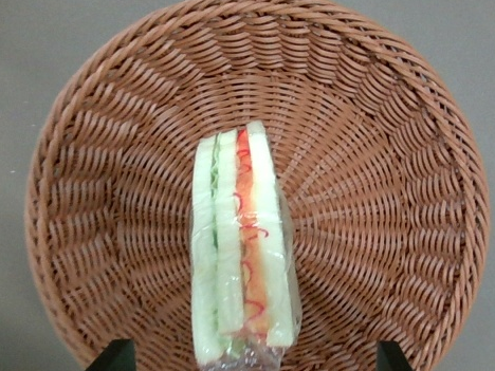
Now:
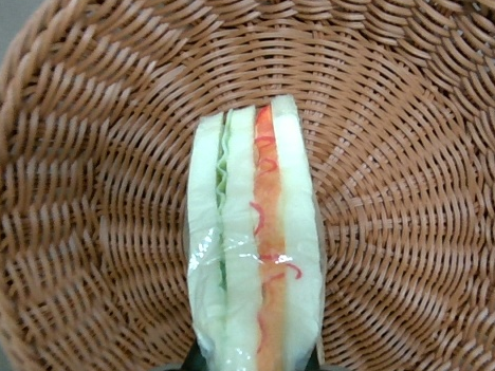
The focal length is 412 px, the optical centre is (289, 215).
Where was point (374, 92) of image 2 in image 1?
[318, 118]
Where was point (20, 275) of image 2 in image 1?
[62, 266]
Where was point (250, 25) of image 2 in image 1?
[224, 74]
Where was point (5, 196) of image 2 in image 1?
[51, 207]
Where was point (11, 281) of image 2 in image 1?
[55, 271]
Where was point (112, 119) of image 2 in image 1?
[125, 148]
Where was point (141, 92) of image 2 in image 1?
[145, 127]
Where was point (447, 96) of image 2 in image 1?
[373, 118]
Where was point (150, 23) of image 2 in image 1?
[152, 78]
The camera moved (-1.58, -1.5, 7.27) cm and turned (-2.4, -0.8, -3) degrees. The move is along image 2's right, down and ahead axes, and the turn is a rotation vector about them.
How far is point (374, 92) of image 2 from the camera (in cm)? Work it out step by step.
Match in image 1: (318, 118)
Lens distortion: small
Without the rotation = (318, 118) rotated by (2.4, 0.8, 3) degrees = (330, 101)
Disparity in x = 330 - 374 = -44 px
Pixels from centre = 330 - 289 = 41 px
Depth = (focal length × move right - pixels from centre × move ahead) / disparity = (412 × (-1.58) - 41 × 7.27) / (-44) = (-650.96 - 298.07) / (-44) = -949.03 / (-44) = 21.6 cm
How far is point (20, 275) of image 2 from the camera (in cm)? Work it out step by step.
Match in image 1: (62, 266)
Lens distortion: small
Without the rotation = (62, 266) rotated by (2.4, 0.8, 3) degrees = (68, 237)
Disparity in x = 68 - 20 = 48 px
Pixels from centre = 68 - 289 = -221 px
Depth = (focal length × move right - pixels from centre × move ahead) / disparity = (412 × (-1.58) - (-221) × 7.27) / 48 = (-650.96 - (-1606.67)) / 48 = 955.71 / 48 = 19.9 cm
